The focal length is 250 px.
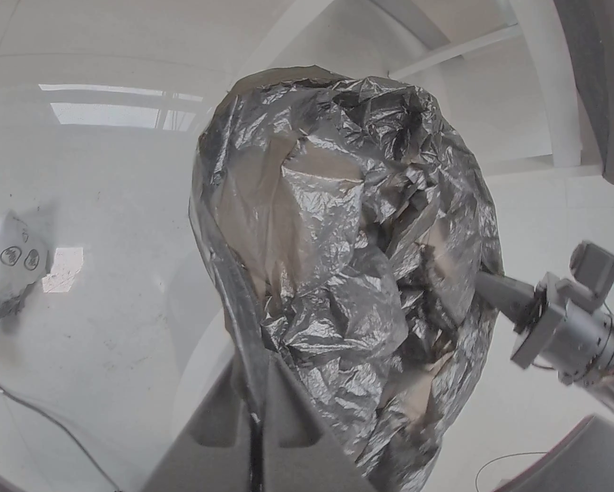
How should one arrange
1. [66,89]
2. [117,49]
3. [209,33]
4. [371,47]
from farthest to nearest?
[371,47] → [209,33] → [117,49] → [66,89]

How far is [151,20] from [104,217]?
1.017ft

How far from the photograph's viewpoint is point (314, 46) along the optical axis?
1.365ft

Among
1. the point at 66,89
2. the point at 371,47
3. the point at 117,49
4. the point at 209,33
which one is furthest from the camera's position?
the point at 371,47

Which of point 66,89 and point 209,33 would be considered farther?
point 209,33

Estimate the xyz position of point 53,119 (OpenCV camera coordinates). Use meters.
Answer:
(-0.303, -0.154, 0.170)

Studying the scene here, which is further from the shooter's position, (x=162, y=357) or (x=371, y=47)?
(x=371, y=47)

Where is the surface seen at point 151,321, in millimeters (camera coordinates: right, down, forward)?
(-203, 107, 279)

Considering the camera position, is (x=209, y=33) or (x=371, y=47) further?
(x=371, y=47)

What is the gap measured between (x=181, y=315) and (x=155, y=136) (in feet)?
0.82

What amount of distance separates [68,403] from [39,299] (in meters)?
0.16

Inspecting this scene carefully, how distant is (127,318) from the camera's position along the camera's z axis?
0.847 ft

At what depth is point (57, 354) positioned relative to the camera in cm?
19.8

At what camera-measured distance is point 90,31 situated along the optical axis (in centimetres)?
17.1

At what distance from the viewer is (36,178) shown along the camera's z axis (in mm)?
169

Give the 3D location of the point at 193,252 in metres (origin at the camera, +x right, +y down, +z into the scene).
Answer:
(-0.154, 0.010, 0.309)

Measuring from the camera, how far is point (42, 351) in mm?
184

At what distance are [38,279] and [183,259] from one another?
0.19 metres

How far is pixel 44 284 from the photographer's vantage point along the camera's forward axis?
187 millimetres

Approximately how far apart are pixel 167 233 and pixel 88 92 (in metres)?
0.22

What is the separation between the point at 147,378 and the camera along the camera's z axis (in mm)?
278

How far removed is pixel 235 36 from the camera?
31.1 centimetres

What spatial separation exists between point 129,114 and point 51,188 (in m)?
0.14
